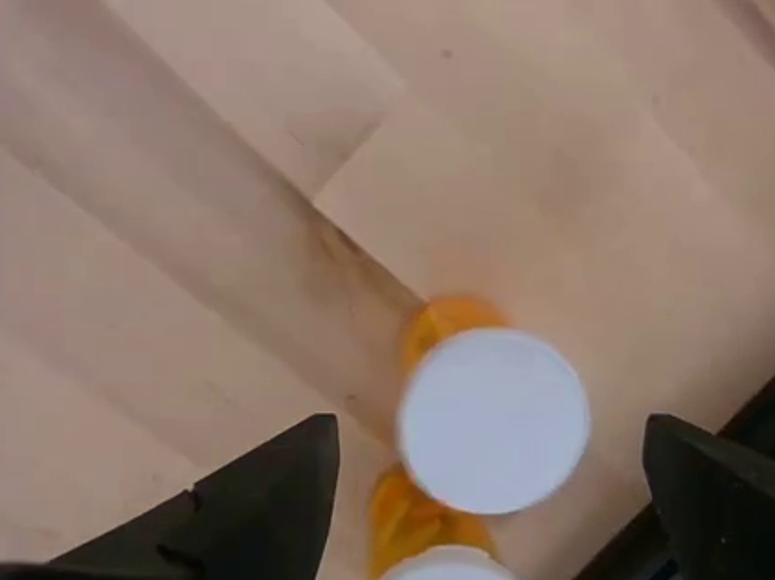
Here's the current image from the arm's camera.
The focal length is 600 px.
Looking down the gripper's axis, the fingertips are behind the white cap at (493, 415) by 2.2 centimeters.
